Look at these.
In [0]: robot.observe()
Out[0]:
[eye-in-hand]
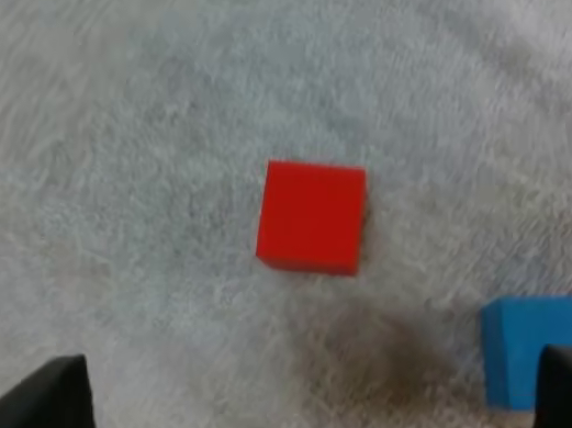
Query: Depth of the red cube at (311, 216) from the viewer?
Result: About 254 mm from the camera.
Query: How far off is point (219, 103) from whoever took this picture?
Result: I'd say 301 mm.
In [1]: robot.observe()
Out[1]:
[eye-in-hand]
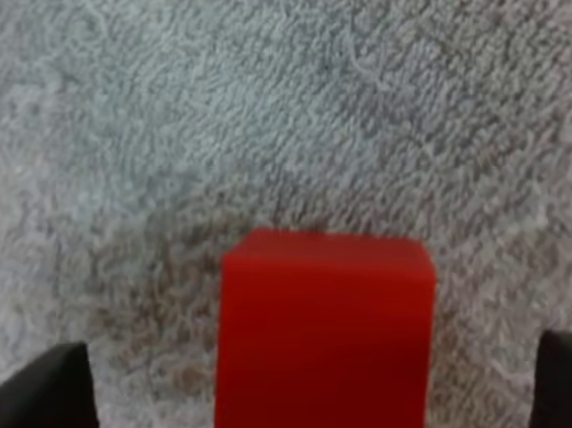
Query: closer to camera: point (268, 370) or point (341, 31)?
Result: Pretty sure it's point (268, 370).
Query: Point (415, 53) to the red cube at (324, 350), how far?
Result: I'd say 68 mm.
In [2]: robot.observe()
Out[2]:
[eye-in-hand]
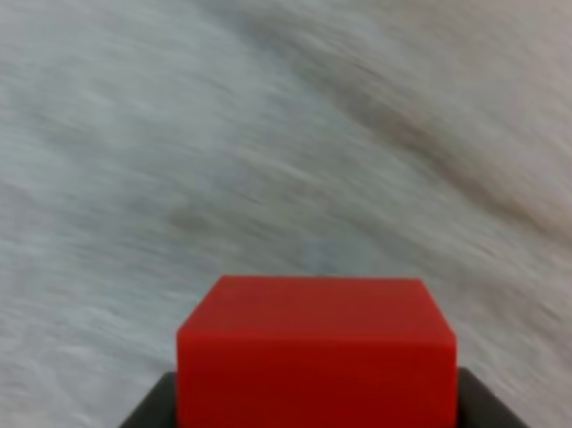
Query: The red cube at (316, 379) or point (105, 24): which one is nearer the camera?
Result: The red cube at (316, 379) is closer to the camera.
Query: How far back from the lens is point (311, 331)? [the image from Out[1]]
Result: Close to 121 mm.
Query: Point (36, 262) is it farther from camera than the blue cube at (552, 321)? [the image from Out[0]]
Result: Yes
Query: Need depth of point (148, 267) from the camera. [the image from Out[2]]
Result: The camera is 232 mm from point (148, 267).
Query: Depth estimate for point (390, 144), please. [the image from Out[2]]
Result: Approximately 233 mm.
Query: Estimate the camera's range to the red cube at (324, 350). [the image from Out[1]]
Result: The red cube at (324, 350) sits about 121 mm away.
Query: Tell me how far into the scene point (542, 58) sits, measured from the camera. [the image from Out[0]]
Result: Around 293 mm.
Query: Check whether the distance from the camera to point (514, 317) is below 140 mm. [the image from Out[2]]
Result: No
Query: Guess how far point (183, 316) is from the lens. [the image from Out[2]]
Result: The camera is 235 mm from point (183, 316).
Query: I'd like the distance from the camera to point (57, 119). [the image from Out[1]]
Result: Approximately 150 mm.
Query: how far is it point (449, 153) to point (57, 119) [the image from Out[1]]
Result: Straight line: 88 mm.
